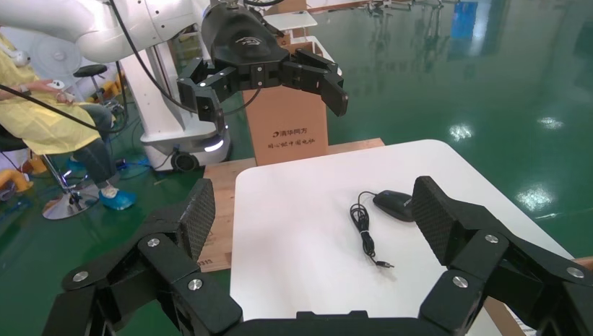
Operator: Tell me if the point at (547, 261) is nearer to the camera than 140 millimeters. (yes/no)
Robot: yes
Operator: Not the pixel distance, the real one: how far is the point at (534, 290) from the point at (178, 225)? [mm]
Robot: 113 millimeters
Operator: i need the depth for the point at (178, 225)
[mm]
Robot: 109 millimeters
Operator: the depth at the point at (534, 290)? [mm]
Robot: 91 millimeters
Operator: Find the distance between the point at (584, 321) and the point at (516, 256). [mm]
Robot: 25 millimeters
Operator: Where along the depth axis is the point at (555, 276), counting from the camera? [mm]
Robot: 85 millimeters
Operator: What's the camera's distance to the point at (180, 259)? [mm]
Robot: 90 millimeters
